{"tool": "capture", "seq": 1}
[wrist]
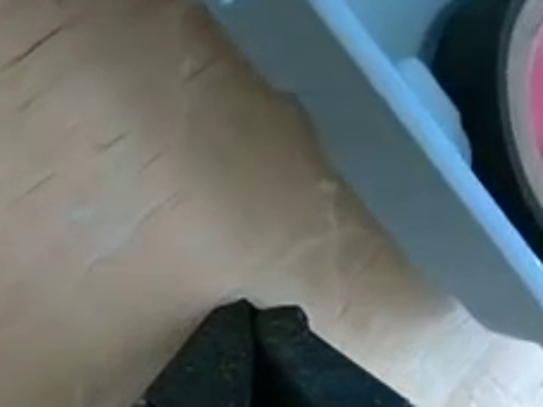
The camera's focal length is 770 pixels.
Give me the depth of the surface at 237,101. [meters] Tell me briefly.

Estimated at 0.112 m.

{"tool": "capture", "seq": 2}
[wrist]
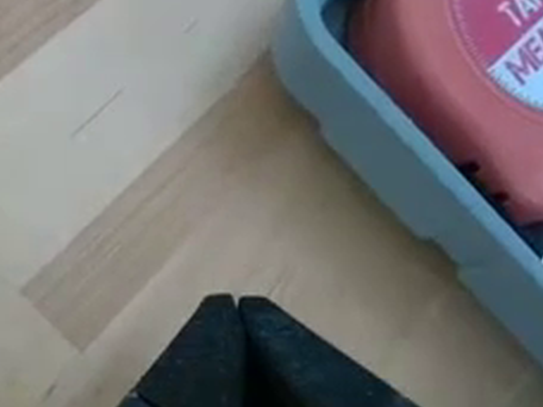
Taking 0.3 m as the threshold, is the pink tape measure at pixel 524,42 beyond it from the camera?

nope

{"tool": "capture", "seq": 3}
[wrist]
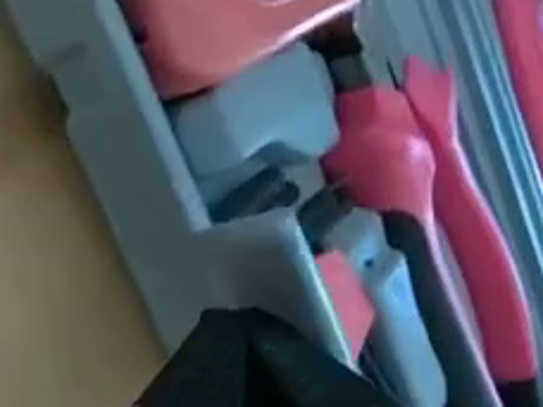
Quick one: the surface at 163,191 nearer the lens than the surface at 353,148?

yep

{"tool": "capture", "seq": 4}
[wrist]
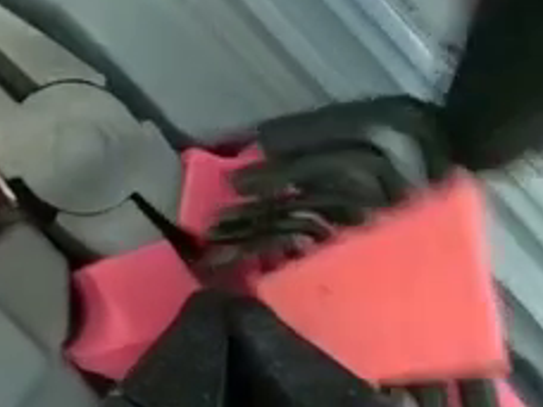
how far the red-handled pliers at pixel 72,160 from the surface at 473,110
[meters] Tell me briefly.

That's roughly 0.064 m.

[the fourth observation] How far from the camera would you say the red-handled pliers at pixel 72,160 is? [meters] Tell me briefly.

That's 0.128 m.

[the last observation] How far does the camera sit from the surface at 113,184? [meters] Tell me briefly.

Maybe 0.129 m.

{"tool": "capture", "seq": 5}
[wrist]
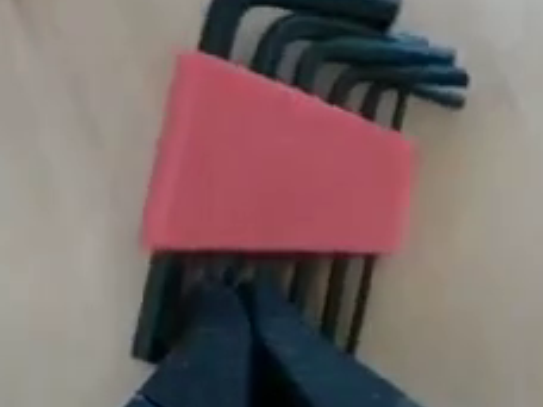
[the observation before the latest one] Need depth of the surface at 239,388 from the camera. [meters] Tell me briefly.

About 0.088 m from the camera.

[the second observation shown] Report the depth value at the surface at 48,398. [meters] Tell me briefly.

The camera is 0.123 m from the surface at 48,398.

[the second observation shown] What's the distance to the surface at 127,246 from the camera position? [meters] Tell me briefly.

Estimated at 0.136 m.

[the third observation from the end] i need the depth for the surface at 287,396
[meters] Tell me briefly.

The camera is 0.078 m from the surface at 287,396.

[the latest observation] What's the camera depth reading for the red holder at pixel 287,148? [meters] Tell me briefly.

Estimated at 0.099 m.

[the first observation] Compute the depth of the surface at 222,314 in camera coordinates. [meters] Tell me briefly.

It's about 0.099 m away.

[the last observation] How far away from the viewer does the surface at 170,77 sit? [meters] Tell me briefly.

Looks like 0.102 m.

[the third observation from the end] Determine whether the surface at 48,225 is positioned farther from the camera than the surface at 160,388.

yep

